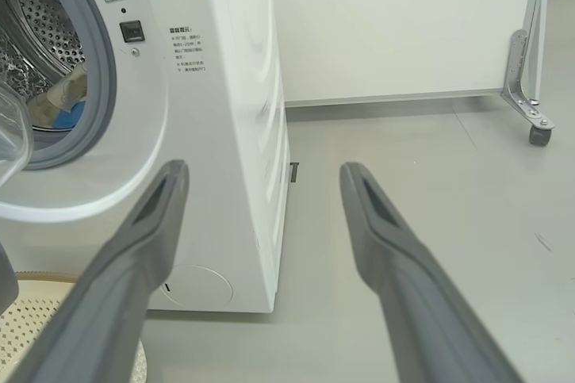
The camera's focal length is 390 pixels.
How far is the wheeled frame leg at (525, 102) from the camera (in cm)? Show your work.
True size ≈ 24.7 cm
Opposite edges: (510, 48), (537, 145)
Size in pixels = √((537 − 510)² + (145 − 48)²) = 101 px
Distance from the camera = focal length × true size ÷ size in pixels = 390 × 24.7 ÷ 101 = 95.4 cm
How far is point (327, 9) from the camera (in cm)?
93.2
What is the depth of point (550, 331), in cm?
54.4
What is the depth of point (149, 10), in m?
0.371
